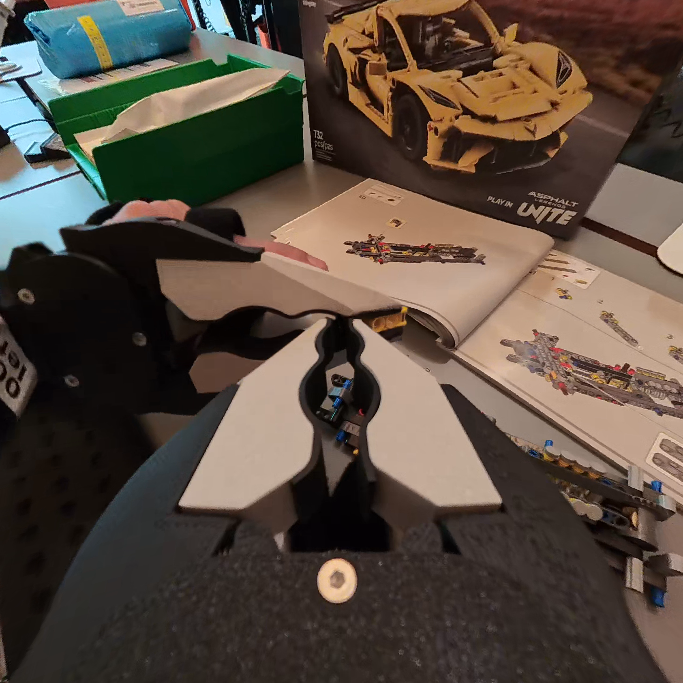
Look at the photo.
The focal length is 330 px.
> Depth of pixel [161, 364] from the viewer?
15cm.
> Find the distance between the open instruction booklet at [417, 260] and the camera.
36cm.
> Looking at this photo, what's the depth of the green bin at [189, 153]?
41cm.
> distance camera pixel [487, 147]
37cm.
